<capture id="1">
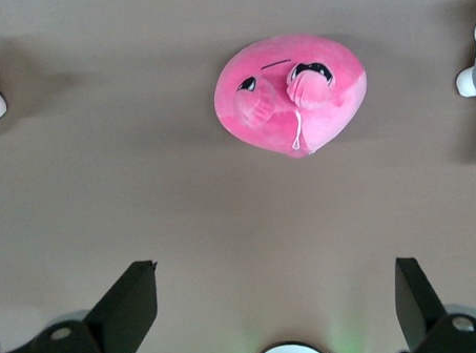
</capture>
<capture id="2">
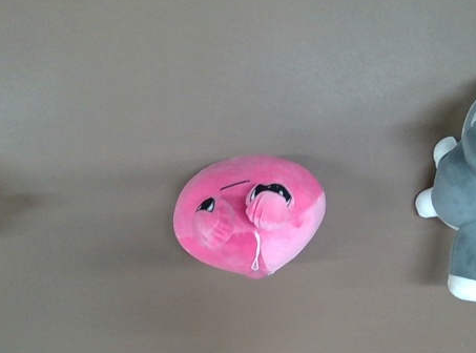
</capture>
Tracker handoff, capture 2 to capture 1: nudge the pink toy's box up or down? Up
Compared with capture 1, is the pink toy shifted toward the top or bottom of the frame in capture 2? Bottom
